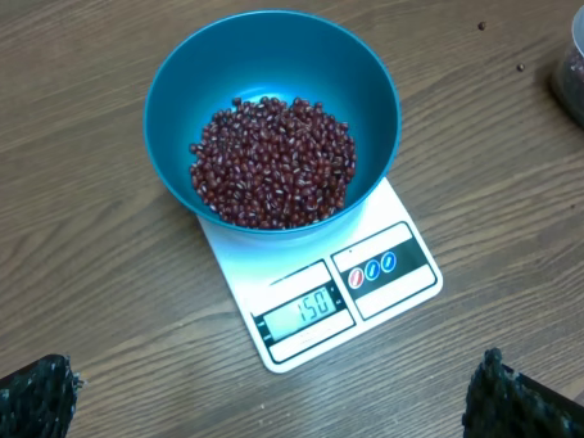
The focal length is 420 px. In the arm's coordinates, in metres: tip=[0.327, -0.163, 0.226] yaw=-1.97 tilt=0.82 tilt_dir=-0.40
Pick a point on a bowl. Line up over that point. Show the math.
Bowl: at (283, 55)
Where the gripper would land: (275, 386)
Error right in the image ≈ 0.004 m
Error up in the image ≈ 0.243 m
Image right, in the arm's axes = (cos(yaw), sin(yaw)) = (cos(-1.97), sin(-1.97)) = (-0.389, -0.921)
Image up, in the arm's axes = (-sin(yaw), cos(yaw)) = (0.921, -0.389)
Move = error right × image right + error up × image up = 0.004 × (-0.389, -0.921) + 0.243 × (0.921, -0.389) = (0.222, -0.098) m
Target = tip + move = (0.327, -0.163) + (0.222, -0.098) = (0.549, -0.261) m
Distance to move = √(0.222² + (-0.098)²) = 0.243 m
Lined up to begin with (within 0.02 m)? 0.243 ≥ 0.02, so no
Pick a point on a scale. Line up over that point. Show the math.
Scale: at (325, 281)
Where the gripper would land: (275, 386)
Error right in the image ≈ 0.038 m
Error up in the image ≈ 0.076 m
Image right, in the arm's axes = (cos(yaw), sin(yaw)) = (cos(-1.97), sin(-1.97)) = (-0.389, -0.921)
Image up, in the arm's axes = (-sin(yaw), cos(yaw)) = (0.921, -0.389)
Move = error right × image right + error up × image up = 0.038 × (-0.389, -0.921) + 0.076 × (0.921, -0.389) = (0.055, -0.065) m
Target = tip + move = (0.327, -0.163) + (0.055, -0.065) = (0.382, -0.228) m
Distance to move = √(0.055² + (-0.065)²) = 0.085 m
Lined up to begin with (within 0.02 m)? 0.085 ≥ 0.02, so no
